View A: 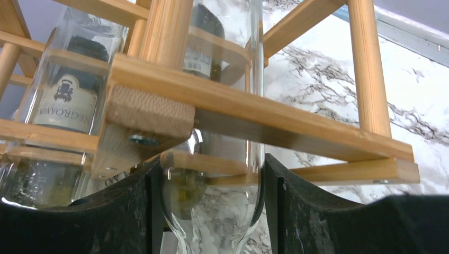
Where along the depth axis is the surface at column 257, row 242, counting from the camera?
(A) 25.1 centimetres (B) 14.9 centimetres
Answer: (A)
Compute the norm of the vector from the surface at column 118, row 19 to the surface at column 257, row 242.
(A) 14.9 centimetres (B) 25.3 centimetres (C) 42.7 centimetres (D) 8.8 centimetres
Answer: (B)
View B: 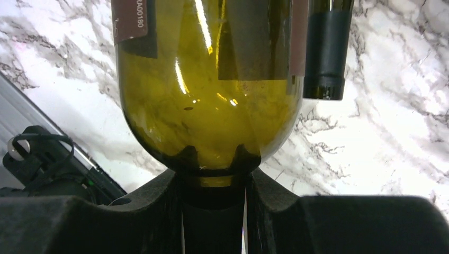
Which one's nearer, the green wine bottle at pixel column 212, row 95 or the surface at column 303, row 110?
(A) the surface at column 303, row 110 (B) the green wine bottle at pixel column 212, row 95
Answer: (B)
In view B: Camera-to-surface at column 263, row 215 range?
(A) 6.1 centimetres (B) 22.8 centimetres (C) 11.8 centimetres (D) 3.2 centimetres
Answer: (A)
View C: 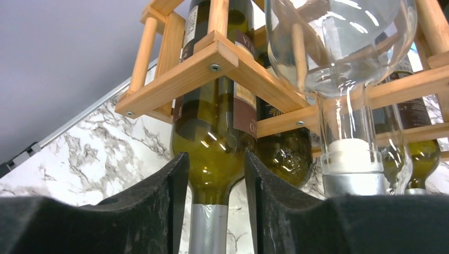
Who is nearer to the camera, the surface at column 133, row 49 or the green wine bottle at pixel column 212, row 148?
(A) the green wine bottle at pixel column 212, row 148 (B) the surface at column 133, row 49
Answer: (A)
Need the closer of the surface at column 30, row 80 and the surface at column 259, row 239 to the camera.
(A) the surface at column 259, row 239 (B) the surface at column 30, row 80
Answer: (A)
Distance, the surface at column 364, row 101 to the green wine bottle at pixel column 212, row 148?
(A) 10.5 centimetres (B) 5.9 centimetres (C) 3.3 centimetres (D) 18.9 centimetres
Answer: (A)
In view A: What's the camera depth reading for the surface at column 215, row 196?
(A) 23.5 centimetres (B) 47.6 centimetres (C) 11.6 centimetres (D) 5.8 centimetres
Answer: (C)
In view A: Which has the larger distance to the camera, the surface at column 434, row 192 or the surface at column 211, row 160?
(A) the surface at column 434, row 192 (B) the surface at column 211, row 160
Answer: (A)
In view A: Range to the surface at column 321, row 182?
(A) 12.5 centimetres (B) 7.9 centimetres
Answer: (A)
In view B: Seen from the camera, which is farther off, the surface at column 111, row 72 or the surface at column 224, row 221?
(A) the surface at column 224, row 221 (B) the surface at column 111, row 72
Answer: (B)
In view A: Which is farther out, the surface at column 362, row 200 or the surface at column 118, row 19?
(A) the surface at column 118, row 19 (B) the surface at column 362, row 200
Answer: (B)
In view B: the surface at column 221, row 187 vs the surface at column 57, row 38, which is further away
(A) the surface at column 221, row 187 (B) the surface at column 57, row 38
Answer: (B)
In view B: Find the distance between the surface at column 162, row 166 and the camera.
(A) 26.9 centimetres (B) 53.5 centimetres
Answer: (A)
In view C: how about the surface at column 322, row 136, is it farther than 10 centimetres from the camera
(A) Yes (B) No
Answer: (A)
